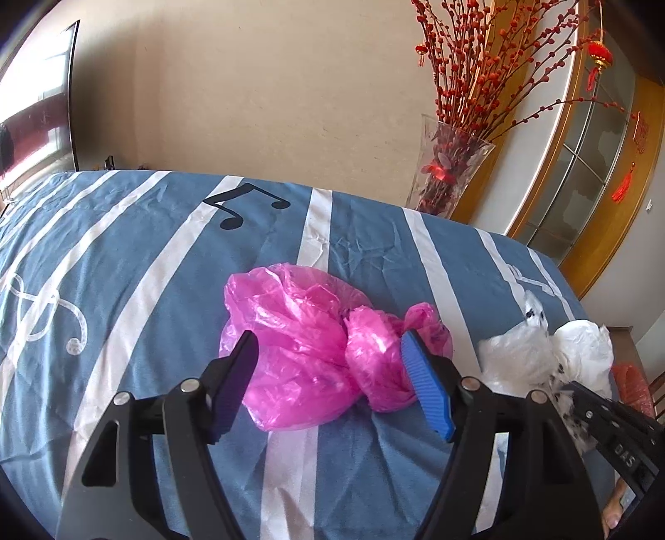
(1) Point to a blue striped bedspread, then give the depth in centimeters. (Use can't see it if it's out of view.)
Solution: x=124, y=258, 18.5 centimetres
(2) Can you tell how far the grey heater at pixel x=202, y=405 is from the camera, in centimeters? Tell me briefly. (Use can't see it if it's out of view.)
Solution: can't see it
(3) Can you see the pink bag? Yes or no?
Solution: yes
